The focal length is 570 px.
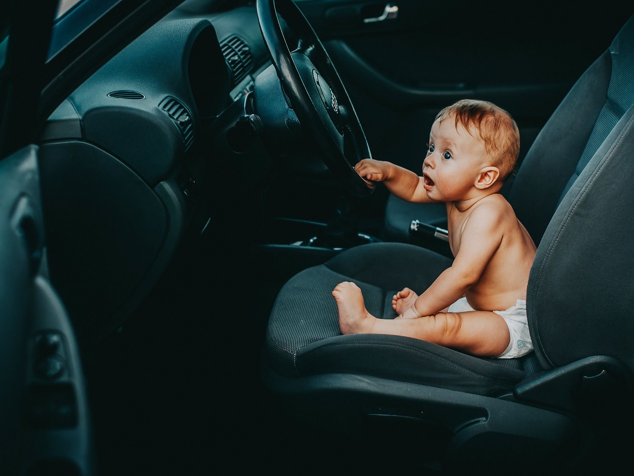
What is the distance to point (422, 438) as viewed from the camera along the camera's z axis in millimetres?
1191

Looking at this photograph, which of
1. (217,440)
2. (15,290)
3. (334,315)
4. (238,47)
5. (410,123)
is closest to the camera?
(15,290)

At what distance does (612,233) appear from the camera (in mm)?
998

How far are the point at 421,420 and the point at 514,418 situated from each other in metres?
0.18

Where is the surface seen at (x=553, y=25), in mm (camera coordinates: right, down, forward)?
(954, -854, 2302)

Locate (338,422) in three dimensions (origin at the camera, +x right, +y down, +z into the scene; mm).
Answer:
(45, 384, 1198)

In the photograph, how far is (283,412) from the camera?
126 cm

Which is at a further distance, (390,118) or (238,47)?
(390,118)

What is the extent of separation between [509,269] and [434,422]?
38 cm

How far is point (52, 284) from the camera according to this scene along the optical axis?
131 cm

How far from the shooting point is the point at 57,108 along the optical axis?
1202mm

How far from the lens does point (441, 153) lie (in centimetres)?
127

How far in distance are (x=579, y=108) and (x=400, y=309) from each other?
650 mm

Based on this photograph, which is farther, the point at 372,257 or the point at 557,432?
the point at 372,257

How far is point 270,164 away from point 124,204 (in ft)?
2.01

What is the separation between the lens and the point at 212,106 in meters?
1.68

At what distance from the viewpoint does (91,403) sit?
5.21 ft

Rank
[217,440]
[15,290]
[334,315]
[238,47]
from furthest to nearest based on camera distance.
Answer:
[238,47] → [217,440] → [334,315] → [15,290]

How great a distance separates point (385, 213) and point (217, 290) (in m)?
0.65

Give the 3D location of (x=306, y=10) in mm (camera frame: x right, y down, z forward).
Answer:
(-46, -993, 2505)

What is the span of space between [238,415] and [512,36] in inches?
72.0

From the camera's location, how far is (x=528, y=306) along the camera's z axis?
111 cm

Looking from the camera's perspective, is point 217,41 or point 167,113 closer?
point 167,113
